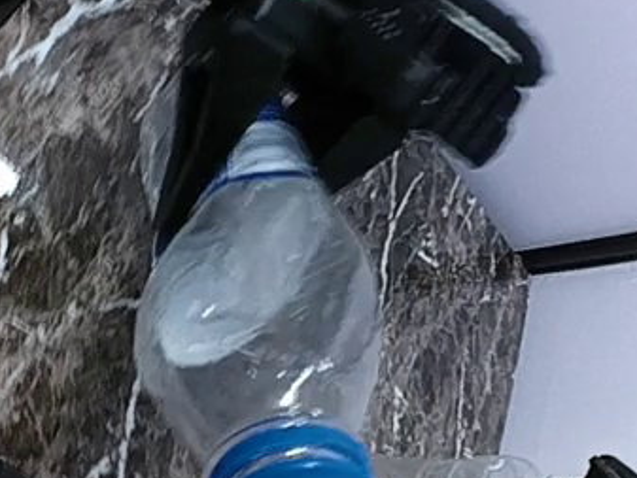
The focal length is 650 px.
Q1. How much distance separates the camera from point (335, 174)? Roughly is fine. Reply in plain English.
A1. Its depth is about 22 cm.

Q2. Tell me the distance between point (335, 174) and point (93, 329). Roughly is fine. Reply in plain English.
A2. Just about 23 cm.

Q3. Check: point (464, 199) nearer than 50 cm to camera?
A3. No.

